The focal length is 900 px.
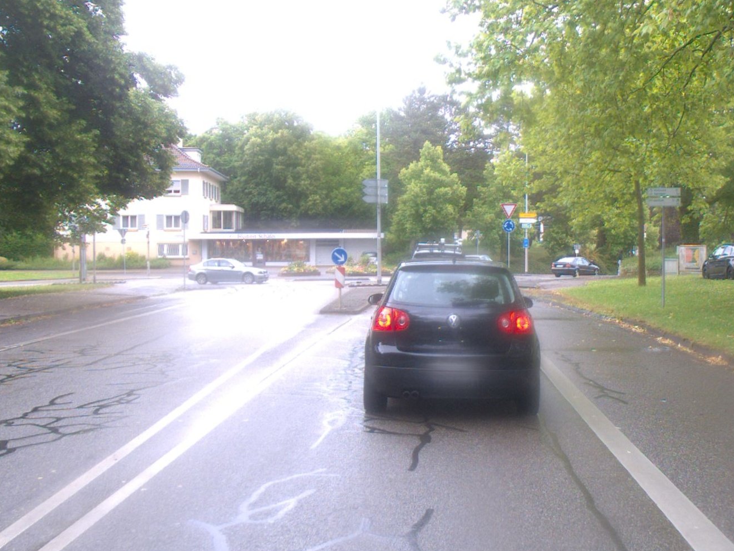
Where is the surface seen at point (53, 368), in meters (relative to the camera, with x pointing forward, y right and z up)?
(13.18, -4.41, -1.24)

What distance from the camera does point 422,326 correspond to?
8.24 meters

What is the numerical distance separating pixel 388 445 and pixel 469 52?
12405 mm

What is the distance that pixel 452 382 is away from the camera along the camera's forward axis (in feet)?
26.5

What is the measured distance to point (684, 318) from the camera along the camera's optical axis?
1944 cm

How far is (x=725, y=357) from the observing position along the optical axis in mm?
13971

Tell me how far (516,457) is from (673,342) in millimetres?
10842

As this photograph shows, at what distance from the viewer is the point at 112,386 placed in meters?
11.0

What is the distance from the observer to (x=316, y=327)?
18.7 metres

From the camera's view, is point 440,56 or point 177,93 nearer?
point 440,56

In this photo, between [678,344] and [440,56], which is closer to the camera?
[678,344]

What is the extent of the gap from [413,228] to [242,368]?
67009 mm

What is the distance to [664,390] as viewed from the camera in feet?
35.0

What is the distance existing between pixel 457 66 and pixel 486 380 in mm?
12337

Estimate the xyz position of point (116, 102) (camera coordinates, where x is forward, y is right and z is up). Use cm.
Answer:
(3033, -822, 542)

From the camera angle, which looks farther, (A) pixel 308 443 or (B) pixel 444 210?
(B) pixel 444 210

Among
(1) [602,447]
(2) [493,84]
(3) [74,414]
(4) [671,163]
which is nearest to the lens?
(1) [602,447]

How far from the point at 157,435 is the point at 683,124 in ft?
78.5

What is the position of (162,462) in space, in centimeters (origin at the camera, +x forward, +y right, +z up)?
(683, -150, -132)

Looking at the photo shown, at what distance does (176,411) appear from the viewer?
898cm

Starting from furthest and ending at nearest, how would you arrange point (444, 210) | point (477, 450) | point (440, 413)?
1. point (444, 210)
2. point (440, 413)
3. point (477, 450)

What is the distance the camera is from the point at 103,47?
3047 centimetres

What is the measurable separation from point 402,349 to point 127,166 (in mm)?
27433
